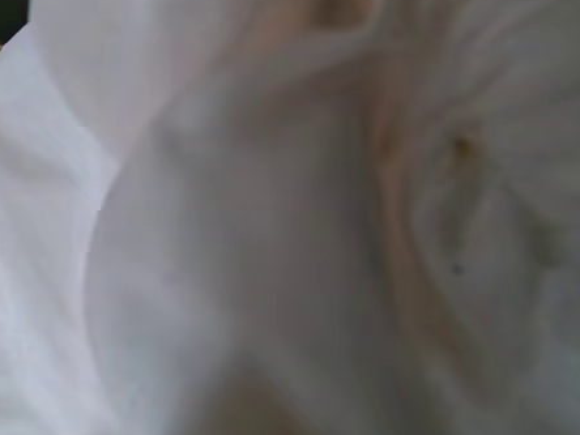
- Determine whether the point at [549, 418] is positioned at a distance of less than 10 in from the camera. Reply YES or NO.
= YES
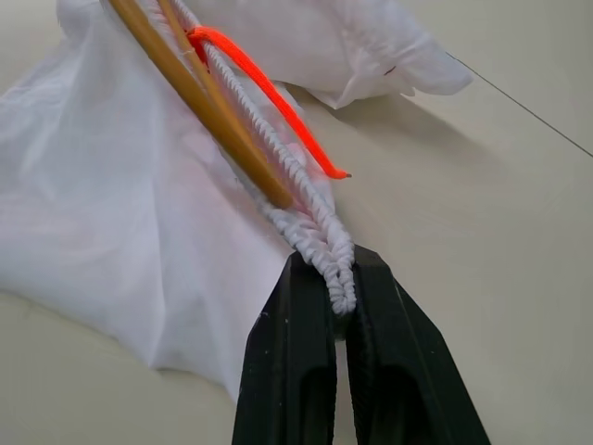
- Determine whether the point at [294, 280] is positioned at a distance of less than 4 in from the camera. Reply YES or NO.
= YES
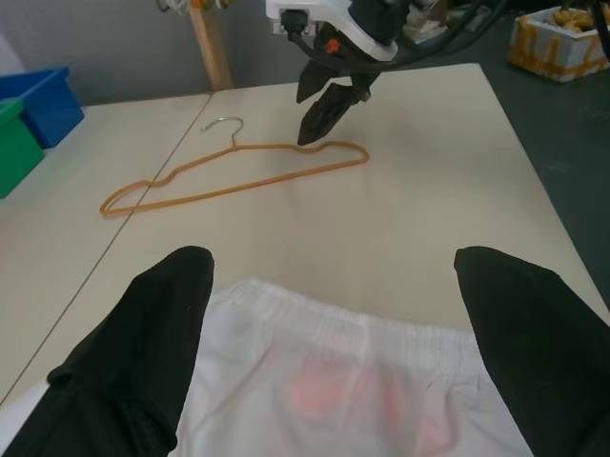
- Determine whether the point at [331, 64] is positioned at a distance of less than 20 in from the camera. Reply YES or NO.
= YES
